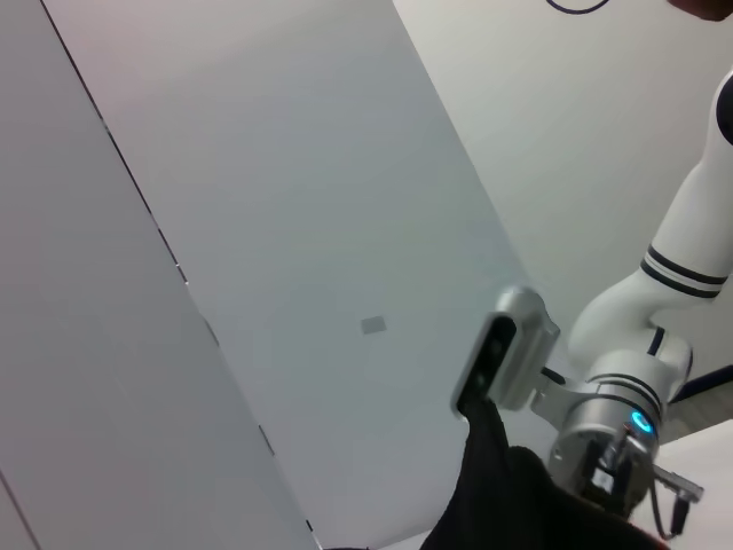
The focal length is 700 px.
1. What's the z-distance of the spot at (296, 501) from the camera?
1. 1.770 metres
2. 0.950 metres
2. 0.950 metres
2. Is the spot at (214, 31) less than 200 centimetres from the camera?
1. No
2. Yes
2. Yes
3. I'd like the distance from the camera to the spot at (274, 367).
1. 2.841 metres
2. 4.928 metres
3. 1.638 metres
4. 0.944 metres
4. 0.944 metres
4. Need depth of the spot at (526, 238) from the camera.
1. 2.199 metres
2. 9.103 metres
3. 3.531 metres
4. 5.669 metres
1. 2.199 metres
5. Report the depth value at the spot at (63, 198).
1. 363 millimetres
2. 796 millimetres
2. 796 millimetres
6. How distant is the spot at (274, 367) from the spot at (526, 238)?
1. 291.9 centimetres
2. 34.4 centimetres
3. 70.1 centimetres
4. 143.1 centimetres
4. 143.1 centimetres
